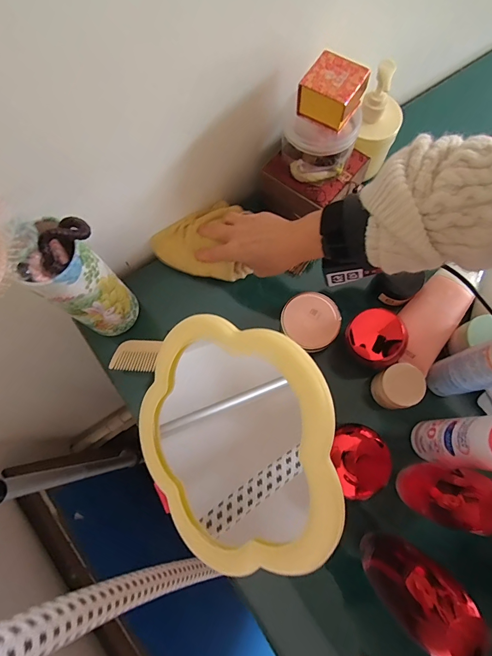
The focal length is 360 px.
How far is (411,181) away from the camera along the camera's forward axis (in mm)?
286

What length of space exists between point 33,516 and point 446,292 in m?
0.771

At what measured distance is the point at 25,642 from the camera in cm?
15.9

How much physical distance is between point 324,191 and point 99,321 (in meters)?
0.308

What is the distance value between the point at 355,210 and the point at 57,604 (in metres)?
0.346

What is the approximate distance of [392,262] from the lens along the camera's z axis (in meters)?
0.322

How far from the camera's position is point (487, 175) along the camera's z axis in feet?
0.848

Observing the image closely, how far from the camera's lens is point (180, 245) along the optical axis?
481 millimetres

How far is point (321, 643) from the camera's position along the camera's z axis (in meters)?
0.383

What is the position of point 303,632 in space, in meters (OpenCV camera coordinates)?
(0.063, 0.336, 0.387)

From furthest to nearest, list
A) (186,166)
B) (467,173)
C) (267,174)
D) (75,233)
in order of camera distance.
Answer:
1. (186,166)
2. (267,174)
3. (75,233)
4. (467,173)

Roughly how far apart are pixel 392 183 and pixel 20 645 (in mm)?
354

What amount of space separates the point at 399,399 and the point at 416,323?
0.116m

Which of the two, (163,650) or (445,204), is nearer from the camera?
(445,204)

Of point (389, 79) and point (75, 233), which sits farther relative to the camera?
point (389, 79)

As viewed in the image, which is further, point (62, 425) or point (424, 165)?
point (62, 425)

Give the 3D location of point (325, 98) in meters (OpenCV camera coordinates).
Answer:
(0.078, -0.223, 0.348)

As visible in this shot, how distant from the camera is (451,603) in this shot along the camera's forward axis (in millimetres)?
233

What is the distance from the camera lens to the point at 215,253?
44.2 centimetres

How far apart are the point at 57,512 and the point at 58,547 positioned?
0.224 ft

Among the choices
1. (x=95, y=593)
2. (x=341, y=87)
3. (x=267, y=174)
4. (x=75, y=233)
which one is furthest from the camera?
(x=267, y=174)

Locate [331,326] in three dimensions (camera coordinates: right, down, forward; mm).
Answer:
(106, -2, 436)

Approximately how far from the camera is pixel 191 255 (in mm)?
479
